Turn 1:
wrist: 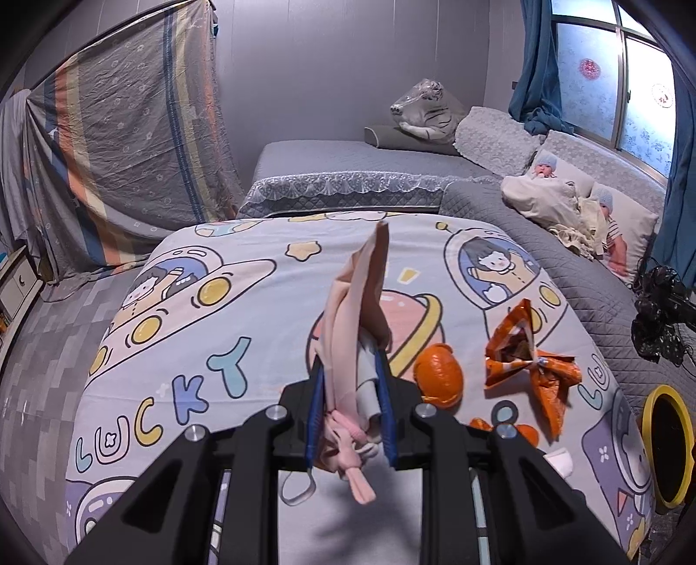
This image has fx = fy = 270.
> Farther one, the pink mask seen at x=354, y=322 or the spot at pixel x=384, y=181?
The spot at pixel x=384, y=181.
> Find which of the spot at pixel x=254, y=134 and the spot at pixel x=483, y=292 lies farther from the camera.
The spot at pixel x=254, y=134.
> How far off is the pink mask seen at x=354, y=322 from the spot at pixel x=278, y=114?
206.4 cm.
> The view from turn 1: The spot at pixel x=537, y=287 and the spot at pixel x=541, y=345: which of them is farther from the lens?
The spot at pixel x=537, y=287.
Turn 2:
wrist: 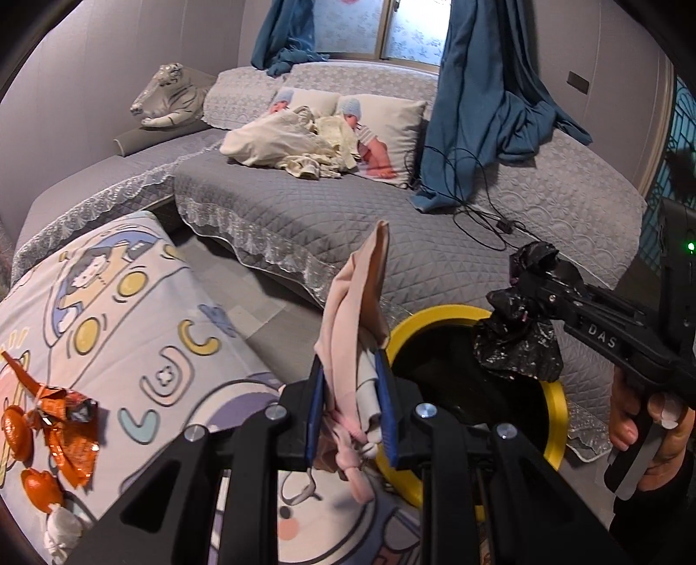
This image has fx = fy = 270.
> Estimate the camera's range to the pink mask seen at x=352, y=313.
10.9 cm.
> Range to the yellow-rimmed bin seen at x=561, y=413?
23.5 cm.
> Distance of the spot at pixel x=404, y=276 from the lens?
60.1 cm.
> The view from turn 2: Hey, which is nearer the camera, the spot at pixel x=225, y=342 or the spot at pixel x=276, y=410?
The spot at pixel x=276, y=410.
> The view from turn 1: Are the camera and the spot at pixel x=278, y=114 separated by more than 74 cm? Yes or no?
Yes.
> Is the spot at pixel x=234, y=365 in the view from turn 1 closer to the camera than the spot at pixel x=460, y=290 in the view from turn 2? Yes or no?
Yes.
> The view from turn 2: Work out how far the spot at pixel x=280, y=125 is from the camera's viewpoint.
81.4 cm.
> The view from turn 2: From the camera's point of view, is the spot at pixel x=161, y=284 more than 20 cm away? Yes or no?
Yes.
